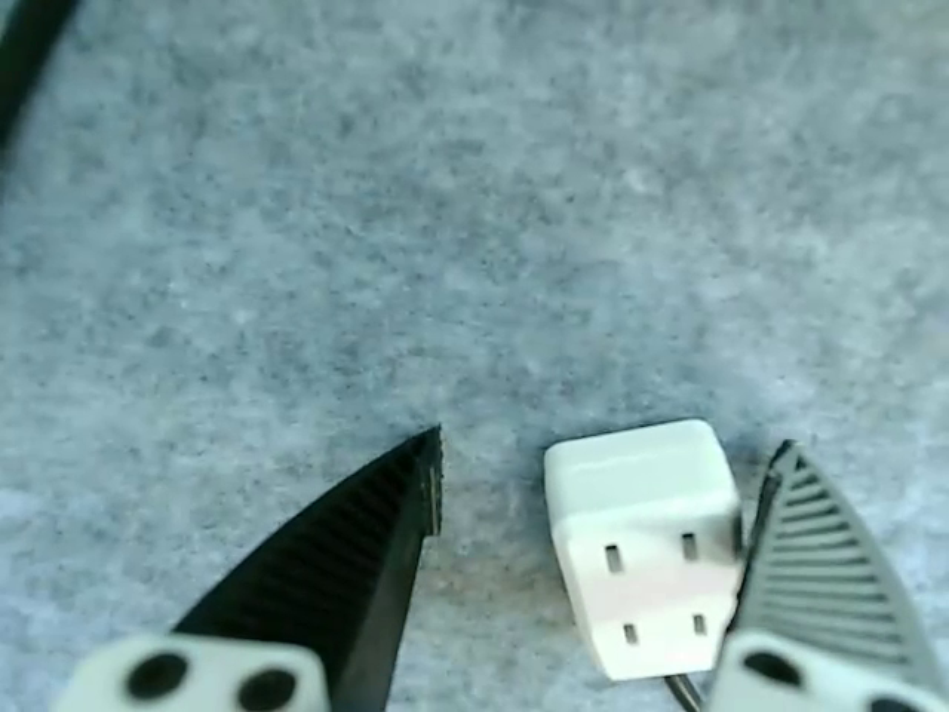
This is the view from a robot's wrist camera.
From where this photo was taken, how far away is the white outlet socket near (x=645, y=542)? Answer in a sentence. Looking through the camera, the white outlet socket near (x=645, y=542) is about 10.5 cm away.
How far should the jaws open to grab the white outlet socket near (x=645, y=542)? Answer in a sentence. The breadth of the white outlet socket near (x=645, y=542) is about 2.9 cm.
